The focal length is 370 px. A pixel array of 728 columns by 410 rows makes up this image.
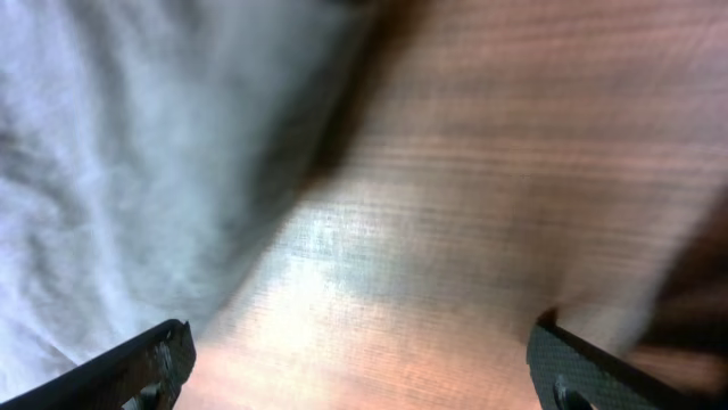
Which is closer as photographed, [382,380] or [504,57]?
[504,57]

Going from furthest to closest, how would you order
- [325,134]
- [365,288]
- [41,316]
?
[41,316] → [365,288] → [325,134]

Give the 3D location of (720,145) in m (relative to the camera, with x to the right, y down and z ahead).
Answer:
(0.063, -0.010, 0.064)

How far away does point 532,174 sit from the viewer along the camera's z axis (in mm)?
78

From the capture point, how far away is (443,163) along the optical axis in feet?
0.276

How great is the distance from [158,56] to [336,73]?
52mm

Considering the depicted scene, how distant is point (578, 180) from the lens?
0.247 feet

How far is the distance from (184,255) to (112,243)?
0.139 feet

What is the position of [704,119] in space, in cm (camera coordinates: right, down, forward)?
(5.9, -1.5, 6.3)

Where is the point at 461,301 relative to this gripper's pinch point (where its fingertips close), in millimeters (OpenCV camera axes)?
(28, -8, 8)

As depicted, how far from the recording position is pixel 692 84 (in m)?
0.061

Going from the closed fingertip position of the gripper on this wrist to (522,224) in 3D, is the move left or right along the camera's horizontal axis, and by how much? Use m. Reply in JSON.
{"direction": "right", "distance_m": 0.037}

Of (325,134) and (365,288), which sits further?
(365,288)

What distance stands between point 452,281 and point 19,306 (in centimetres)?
29.2

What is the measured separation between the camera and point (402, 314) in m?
0.114

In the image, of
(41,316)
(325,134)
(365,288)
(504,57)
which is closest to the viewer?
(504,57)

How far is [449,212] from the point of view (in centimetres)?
9.0

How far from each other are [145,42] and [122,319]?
158mm

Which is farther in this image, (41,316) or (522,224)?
(41,316)

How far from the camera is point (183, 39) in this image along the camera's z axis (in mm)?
93

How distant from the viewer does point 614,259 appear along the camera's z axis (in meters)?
0.081

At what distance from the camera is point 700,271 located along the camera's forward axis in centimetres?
7.5

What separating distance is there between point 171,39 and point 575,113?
9.6 cm

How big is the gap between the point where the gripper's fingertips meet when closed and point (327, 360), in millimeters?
55

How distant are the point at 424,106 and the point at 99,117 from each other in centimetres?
10.8

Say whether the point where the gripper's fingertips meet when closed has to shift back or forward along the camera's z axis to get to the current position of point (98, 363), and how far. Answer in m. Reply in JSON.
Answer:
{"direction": "back", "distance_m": 0.028}

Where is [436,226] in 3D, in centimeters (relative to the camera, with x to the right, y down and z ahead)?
(1.9, 0.6, 9.3)
